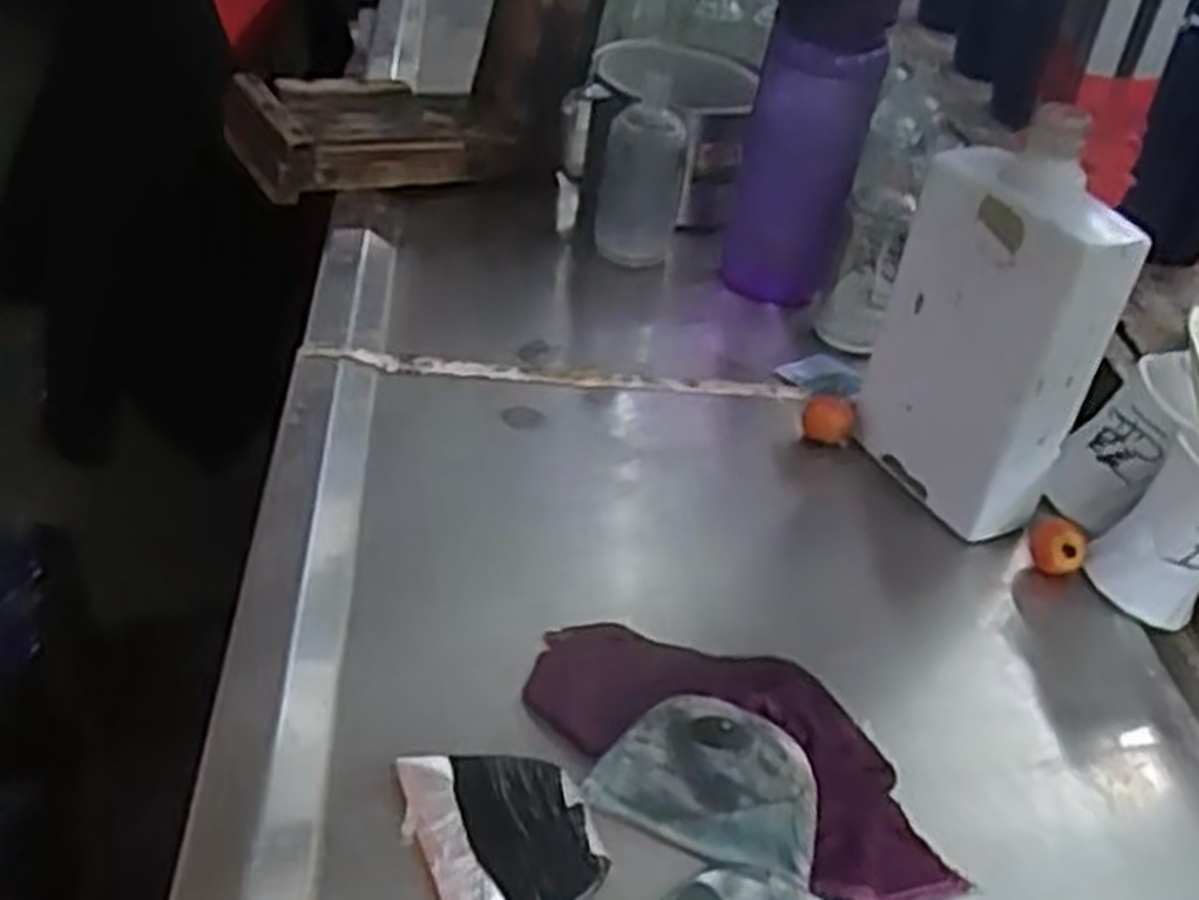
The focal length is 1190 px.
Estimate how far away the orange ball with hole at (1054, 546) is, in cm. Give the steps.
Opposite edges: (1056, 516), (1056, 576)
Real span ≈ 3.0 cm
Span in the image = 576 − 516 = 60 px
Distance = focal length × real span / span in the image = 1190 × 3.0 / 60 = 59.5 cm
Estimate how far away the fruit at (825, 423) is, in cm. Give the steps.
Opposite edges: (801, 420), (856, 420)
Real span ≈ 3.1 cm
Span in the image = 856 − 801 = 55 px
Distance = focal length × real span / span in the image = 1190 × 3.1 / 55 = 67.1 cm
